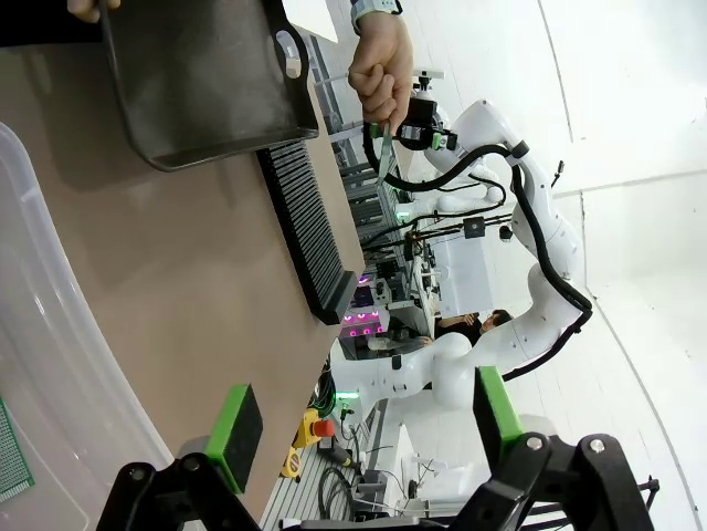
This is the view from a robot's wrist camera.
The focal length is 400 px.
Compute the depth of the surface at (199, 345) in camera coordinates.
16.7 inches
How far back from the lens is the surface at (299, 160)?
29.2 inches
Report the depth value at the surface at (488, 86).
146.1 inches
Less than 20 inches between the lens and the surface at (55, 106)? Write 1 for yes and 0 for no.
1
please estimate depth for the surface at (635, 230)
161.2 inches
